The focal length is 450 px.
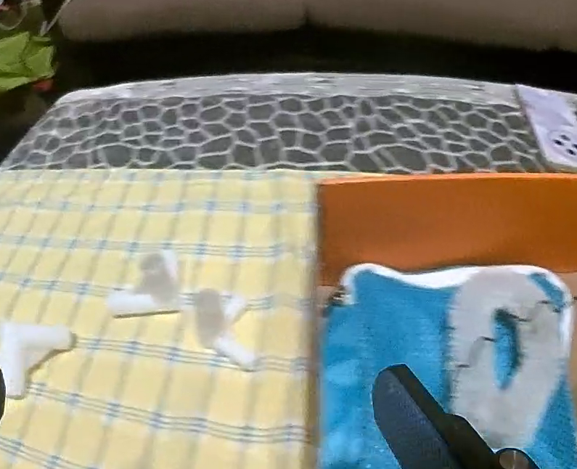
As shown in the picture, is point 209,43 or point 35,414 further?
point 209,43

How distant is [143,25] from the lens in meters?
0.899

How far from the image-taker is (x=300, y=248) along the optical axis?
34.1cm

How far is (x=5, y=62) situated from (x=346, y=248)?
3.943 feet

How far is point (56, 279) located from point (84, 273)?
2.6cm

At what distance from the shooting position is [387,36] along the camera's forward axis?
2.983 ft

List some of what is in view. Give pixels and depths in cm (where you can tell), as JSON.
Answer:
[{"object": "orange cardboard box", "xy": [461, 205], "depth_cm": 27.5}, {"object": "blue mesh pouch", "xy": [393, 326]}, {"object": "grey brush", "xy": [509, 340], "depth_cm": 25.2}]

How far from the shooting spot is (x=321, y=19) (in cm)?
90.4

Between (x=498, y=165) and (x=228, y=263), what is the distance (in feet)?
0.946

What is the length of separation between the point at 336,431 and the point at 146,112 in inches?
16.49

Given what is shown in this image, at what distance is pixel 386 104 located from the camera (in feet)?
1.609

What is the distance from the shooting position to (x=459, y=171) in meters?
0.410

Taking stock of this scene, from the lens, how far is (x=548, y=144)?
42.8cm

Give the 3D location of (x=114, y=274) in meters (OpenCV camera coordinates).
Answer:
(-0.136, 0.032, 0.331)

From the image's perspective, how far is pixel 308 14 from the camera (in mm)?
902

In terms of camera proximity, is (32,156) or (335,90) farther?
(335,90)

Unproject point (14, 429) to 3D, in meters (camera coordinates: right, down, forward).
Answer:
(-0.175, 0.133, 0.237)
